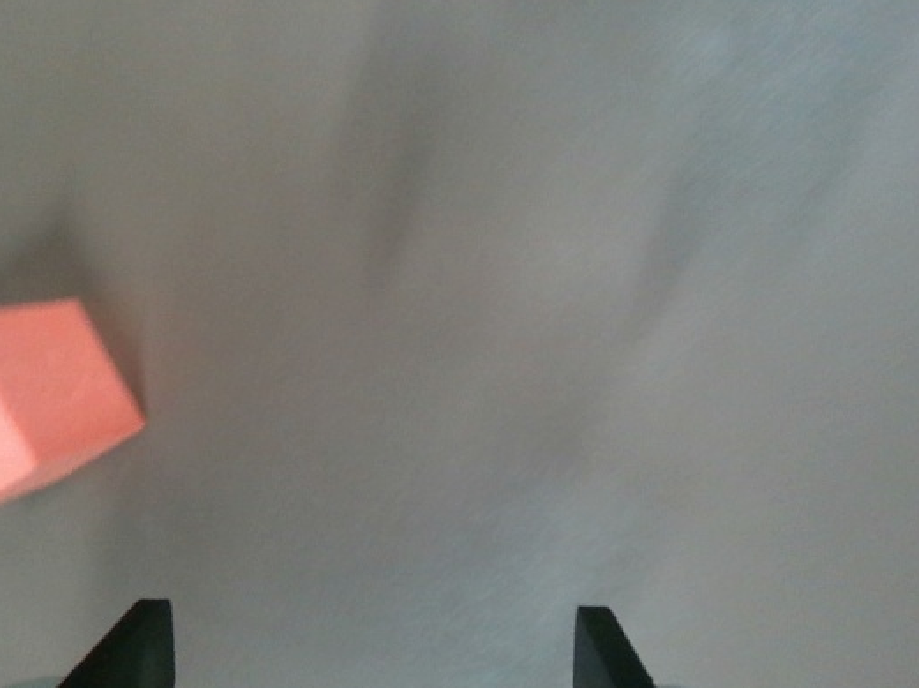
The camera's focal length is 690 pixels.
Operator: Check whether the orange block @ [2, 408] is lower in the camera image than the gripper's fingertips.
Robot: No.
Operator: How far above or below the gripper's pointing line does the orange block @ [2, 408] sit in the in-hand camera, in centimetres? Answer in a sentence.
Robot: Measured in the wrist cam image, the orange block @ [2, 408]'s vertical distance from the end effector's aim line is 4.6 cm up.
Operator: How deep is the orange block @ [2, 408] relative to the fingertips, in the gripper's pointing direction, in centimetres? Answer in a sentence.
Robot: Counting only the direction the gripper points, the orange block @ [2, 408] is ahead of the jaw tips by 8.2 cm.
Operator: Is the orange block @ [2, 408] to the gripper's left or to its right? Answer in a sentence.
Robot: Compared with the jaws, the orange block @ [2, 408] is off to the left.
